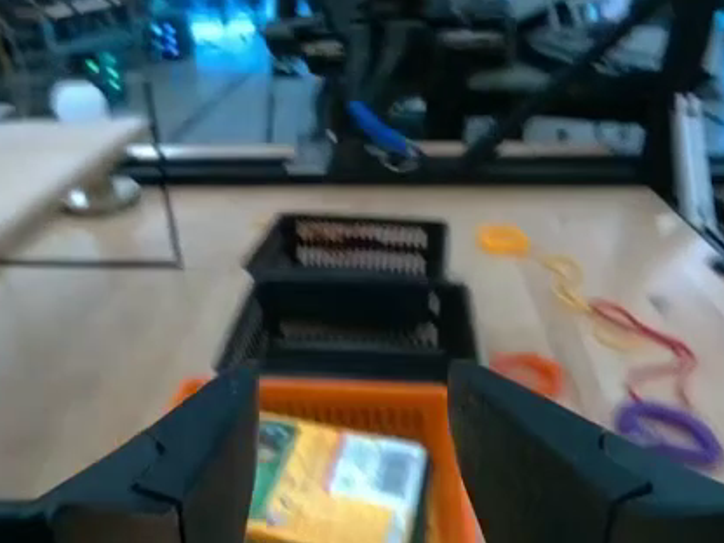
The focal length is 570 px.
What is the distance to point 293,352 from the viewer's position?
1.382 feet

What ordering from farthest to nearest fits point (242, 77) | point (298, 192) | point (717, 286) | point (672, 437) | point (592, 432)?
point (242, 77) → point (298, 192) → point (717, 286) → point (672, 437) → point (592, 432)

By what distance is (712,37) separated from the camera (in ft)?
2.066

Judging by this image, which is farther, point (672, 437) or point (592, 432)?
point (672, 437)

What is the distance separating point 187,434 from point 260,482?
20.7 cm

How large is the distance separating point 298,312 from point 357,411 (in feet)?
0.431

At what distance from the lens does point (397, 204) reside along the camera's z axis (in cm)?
67.8

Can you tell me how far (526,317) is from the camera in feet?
1.540

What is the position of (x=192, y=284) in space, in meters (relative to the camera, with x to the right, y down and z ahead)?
(-0.161, 0.012, 0.518)

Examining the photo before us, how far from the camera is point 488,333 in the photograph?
0.452 meters

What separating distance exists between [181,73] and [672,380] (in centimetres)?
519.6

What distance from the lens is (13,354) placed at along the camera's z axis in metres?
0.421

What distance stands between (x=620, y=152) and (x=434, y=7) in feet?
1.422

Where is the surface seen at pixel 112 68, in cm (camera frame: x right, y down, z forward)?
(-215.3, -175.0, 465.4)

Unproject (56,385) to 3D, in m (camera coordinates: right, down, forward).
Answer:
(-0.225, 0.084, 0.389)

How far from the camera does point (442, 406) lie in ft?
0.991

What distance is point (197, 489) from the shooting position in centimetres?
6.4

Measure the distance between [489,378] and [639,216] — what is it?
61.6 centimetres

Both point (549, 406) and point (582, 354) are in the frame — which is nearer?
point (549, 406)

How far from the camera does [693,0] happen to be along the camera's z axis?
2.018ft

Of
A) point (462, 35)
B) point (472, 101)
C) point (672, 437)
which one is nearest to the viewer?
point (672, 437)

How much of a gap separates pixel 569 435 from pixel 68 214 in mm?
709
